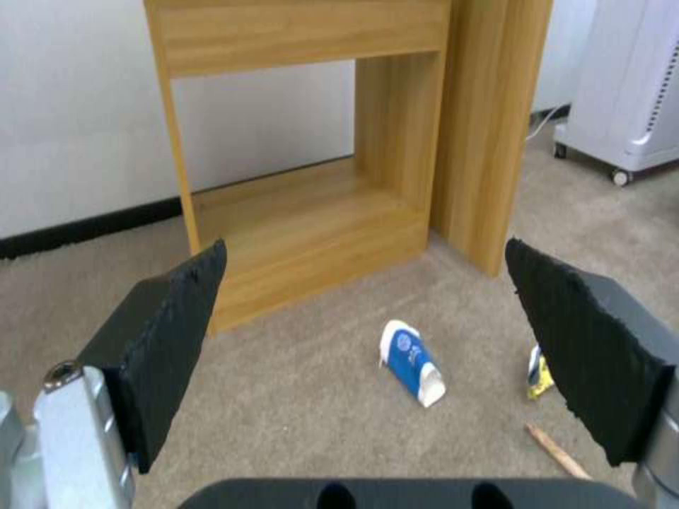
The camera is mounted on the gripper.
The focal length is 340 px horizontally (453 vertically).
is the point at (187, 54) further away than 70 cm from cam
nope
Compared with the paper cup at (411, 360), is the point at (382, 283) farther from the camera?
yep
